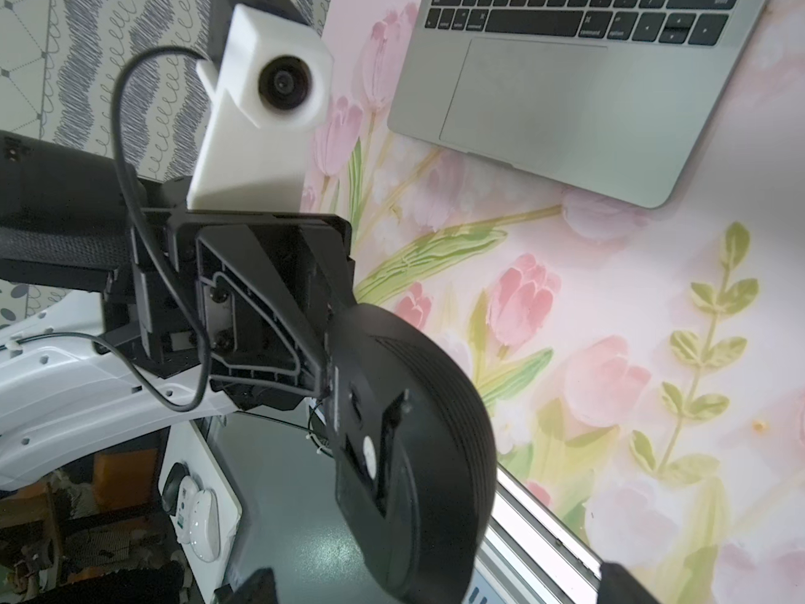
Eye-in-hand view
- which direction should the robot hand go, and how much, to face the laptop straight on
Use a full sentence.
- You point straight at the laptop after moving 0.103 meters right and 0.117 meters up.
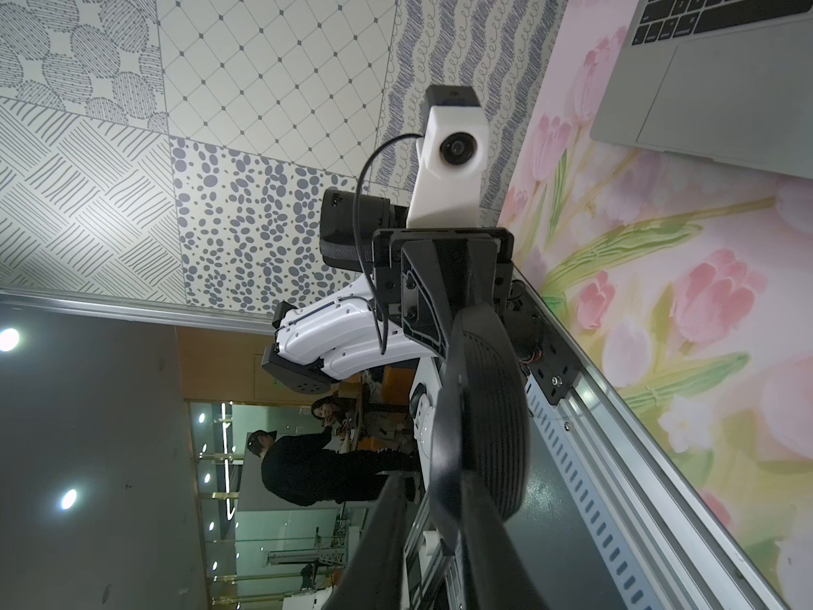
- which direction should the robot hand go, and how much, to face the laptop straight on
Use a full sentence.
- You point straight at the laptop after moving 0.249 meters right and 0.106 meters up.
